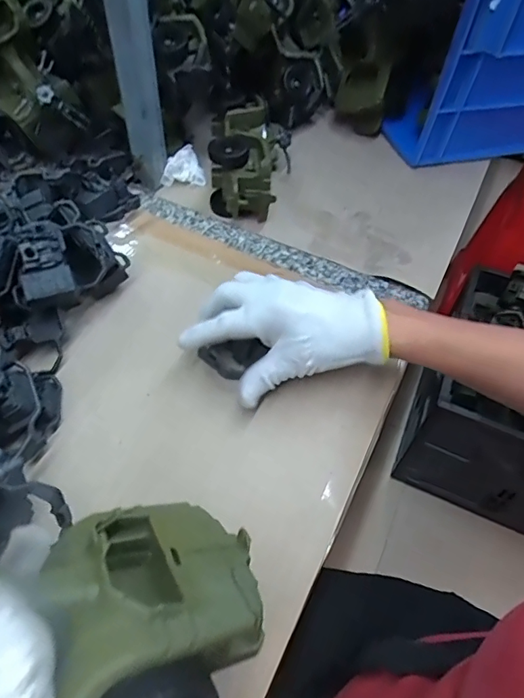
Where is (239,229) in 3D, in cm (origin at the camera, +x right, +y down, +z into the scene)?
(-2.6, -13.7, 54.4)

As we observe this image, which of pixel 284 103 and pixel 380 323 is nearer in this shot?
pixel 380 323

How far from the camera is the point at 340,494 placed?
359 mm

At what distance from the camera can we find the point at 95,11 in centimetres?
49.0

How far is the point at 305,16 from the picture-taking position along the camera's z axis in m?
0.701

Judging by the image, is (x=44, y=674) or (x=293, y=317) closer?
(x=44, y=674)

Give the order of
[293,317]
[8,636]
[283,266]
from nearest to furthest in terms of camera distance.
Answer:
[8,636]
[293,317]
[283,266]

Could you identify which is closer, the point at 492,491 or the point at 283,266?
the point at 283,266

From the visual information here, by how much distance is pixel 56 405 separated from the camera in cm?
37.7

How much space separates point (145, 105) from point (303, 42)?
33.6cm

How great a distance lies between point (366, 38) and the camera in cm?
63.8

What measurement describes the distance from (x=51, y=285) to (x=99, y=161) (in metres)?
0.229

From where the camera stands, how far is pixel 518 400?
381 millimetres

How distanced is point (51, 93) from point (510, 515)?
111.4cm

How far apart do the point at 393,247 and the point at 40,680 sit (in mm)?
495

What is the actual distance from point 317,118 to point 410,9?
0.187 meters

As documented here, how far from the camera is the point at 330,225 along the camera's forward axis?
566mm

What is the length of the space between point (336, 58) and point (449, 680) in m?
0.728

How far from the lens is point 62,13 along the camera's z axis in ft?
1.808

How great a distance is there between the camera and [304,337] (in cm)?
35.6

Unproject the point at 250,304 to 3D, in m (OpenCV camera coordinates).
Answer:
(-0.009, -0.035, 0.368)

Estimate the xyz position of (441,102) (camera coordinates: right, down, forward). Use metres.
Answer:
(0.217, -0.299, 0.576)

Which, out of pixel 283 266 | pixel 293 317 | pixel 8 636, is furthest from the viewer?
pixel 283 266
